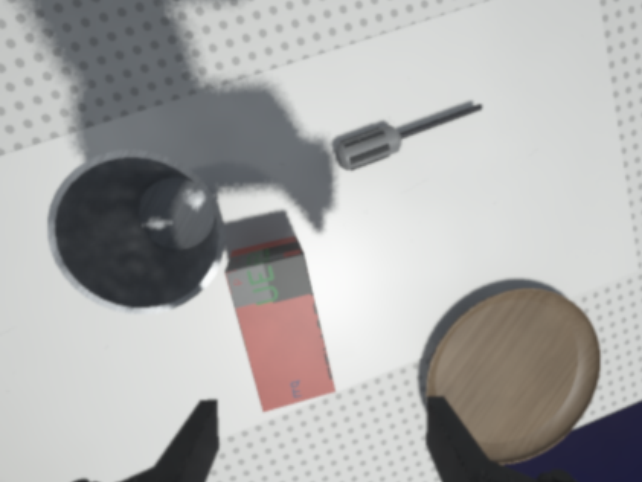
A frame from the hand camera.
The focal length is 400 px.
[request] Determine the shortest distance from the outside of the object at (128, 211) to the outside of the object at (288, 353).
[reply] Around 0.8 centimeters
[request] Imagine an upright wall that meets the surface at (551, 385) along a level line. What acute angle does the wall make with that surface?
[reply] Around 90 degrees
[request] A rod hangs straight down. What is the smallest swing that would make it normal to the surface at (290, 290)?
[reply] Around 0 degrees
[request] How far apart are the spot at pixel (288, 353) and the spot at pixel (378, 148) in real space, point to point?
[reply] Around 13.6 centimeters
